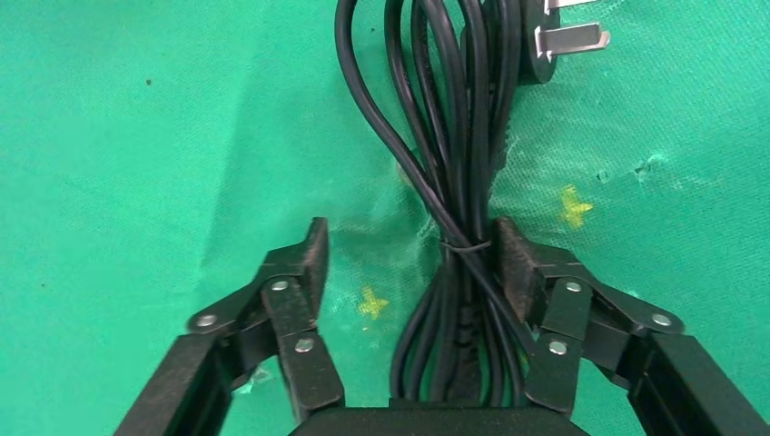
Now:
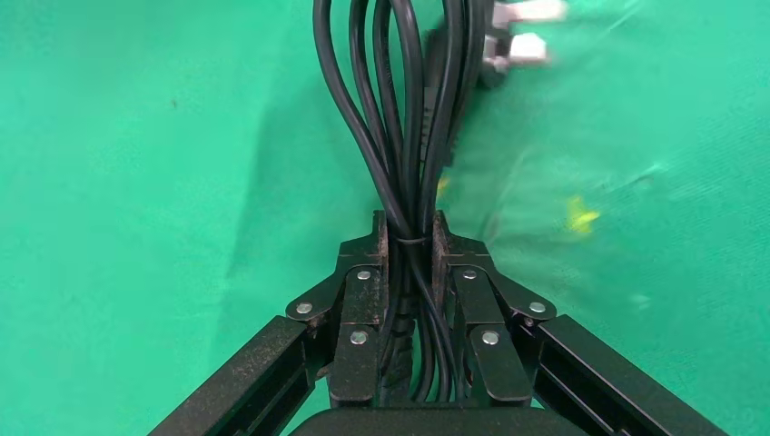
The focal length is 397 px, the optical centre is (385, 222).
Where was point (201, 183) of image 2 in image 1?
[176, 166]
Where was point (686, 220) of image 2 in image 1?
[684, 213]
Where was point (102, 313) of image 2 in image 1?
[71, 301]
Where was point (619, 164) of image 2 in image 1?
[616, 154]
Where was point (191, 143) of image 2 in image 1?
[166, 123]
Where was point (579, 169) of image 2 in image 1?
[574, 158]
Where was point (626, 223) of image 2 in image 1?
[622, 216]
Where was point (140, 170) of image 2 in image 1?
[113, 151]
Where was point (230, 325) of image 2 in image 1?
hidden
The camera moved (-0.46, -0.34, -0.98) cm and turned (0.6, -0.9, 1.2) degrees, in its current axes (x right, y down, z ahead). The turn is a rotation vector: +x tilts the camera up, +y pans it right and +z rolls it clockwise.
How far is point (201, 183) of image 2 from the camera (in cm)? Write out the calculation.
Match in image 1: (176, 166)
Lens distortion: small
With the camera's turn undone = (176, 166) rotated by (-0.6, 0.9, -1.2) degrees = (183, 175)
Disparity in x = 183 - 201 = -18 px
Pixels from centre = 183 - 385 = -202 px
Depth = (focal length * move right - pixels from centre * move ahead) / disparity = (397 * (-0.46) - (-202) * (-0.98)) / (-18) = (-182.62 - 197.96) / (-18) = -380.58 / (-18) = 21.1 cm
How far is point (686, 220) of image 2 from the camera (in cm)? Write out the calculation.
Match in image 1: (684, 213)
Lens distortion: small
With the camera's turn undone = (684, 213) rotated by (-0.6, 0.9, -1.2) degrees = (694, 211)
Disparity in y = 211 - 220 = -9 px, too small to triangulate
Depth by eye ≈ 16.3 cm
